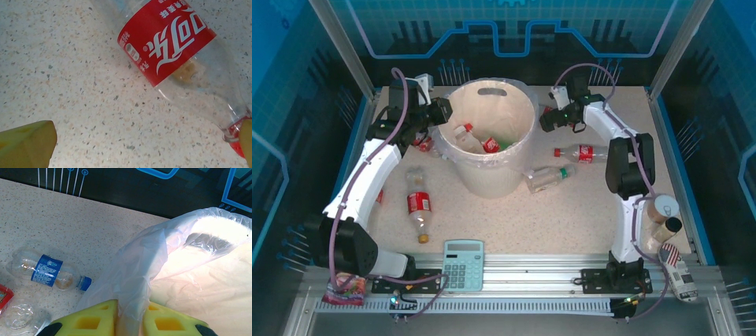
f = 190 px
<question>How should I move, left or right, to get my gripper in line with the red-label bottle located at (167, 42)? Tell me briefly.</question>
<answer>Right, I think.</answer>
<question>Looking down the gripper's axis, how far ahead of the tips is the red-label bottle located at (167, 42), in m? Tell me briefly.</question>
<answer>About 0.044 m, forward only.</answer>
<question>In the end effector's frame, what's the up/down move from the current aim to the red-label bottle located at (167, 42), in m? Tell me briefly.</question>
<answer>That's 0.030 m up, gripper frame.</answer>
